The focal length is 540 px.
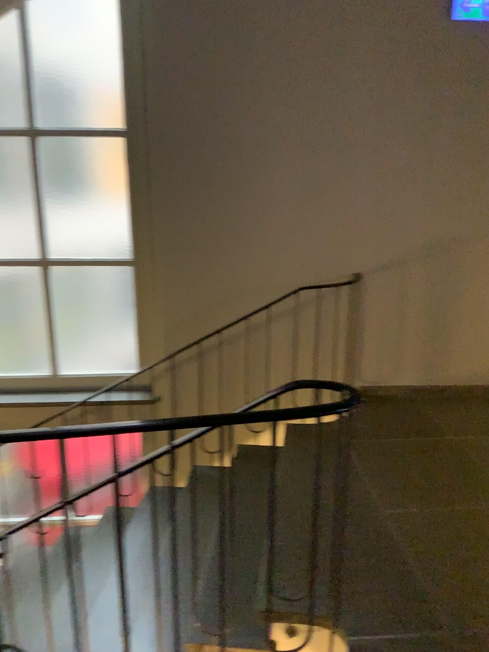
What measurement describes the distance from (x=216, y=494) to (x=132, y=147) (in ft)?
7.64

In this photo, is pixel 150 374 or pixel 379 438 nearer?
pixel 379 438

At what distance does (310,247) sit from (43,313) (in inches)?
78.2

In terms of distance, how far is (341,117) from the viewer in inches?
138

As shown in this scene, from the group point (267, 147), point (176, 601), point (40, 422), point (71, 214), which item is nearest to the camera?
point (176, 601)

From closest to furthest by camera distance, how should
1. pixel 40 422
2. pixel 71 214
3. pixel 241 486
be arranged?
pixel 241 486 < pixel 71 214 < pixel 40 422

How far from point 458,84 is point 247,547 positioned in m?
3.07

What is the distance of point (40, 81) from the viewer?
3561 mm

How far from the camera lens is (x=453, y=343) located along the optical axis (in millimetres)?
3930

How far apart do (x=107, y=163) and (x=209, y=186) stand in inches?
29.7

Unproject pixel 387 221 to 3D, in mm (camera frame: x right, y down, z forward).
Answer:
(979, -663, 3682)

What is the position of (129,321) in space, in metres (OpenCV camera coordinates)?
(-0.84, 0.02, 4.01)

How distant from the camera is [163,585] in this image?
2471 mm

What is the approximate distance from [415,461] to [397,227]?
1.58 m

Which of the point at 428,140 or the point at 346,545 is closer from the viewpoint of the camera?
the point at 346,545

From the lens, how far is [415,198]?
12.0 feet

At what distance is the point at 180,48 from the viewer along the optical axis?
3342 mm

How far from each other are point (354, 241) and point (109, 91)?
1.93 metres

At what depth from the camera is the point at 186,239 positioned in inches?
143

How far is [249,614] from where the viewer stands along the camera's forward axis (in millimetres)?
2146

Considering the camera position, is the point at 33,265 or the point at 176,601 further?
the point at 33,265

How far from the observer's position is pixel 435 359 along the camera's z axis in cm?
395

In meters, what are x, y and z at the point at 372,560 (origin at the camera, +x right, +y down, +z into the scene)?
(0.53, 1.00, 2.23)
